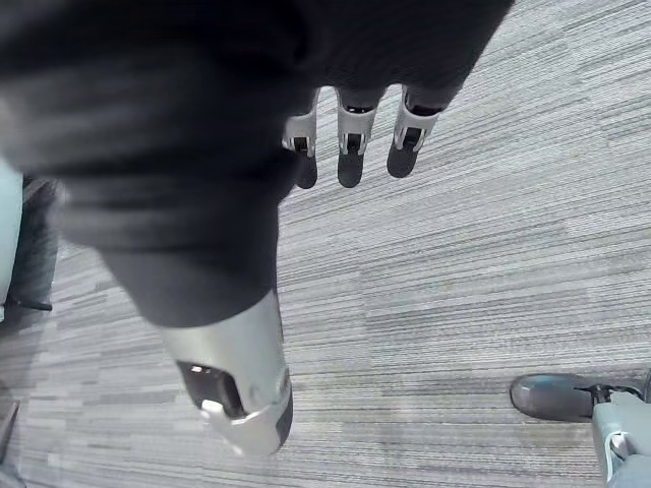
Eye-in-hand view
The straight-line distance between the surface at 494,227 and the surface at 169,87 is 62.0 centimeters.
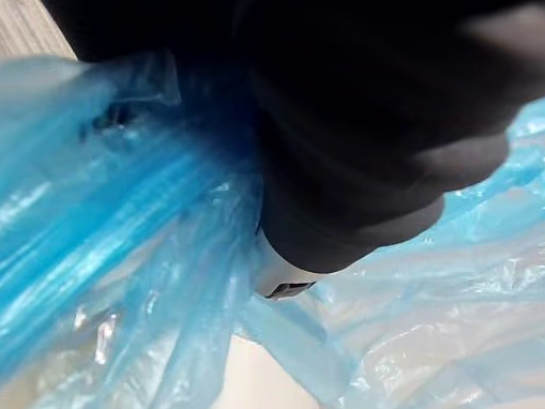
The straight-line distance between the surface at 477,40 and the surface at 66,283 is 15.3 centimeters.
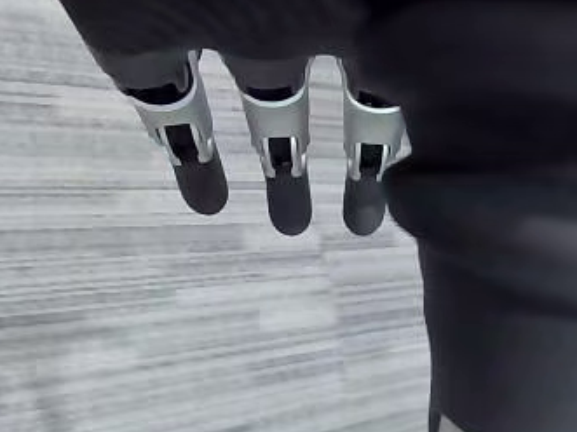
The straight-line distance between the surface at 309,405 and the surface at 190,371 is 13.7 centimeters.
